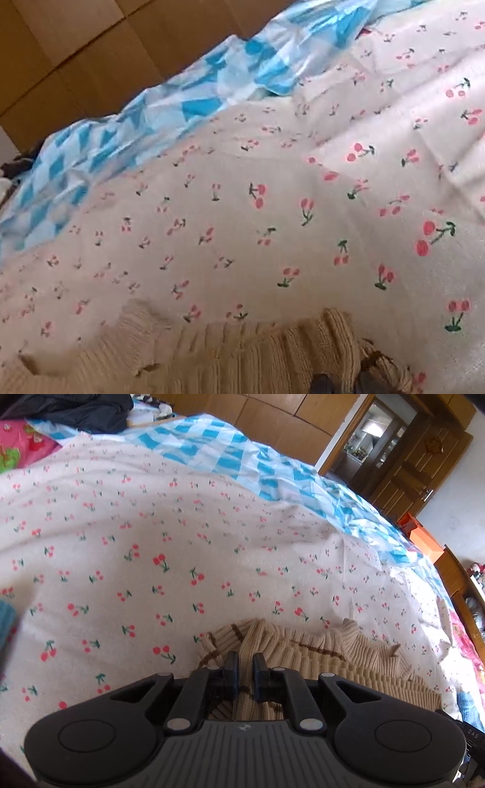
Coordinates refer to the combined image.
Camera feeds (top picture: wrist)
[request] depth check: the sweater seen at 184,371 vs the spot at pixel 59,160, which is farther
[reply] the spot at pixel 59,160
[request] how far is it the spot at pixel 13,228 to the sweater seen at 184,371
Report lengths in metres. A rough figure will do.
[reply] Straight line: 0.67 m.
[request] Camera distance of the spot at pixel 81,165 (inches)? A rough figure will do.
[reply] About 32 in.
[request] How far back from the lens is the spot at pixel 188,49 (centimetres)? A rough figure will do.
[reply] Close to 213 cm.
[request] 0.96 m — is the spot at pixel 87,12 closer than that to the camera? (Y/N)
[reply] N
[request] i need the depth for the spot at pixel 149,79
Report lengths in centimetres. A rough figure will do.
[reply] Close to 218 cm.
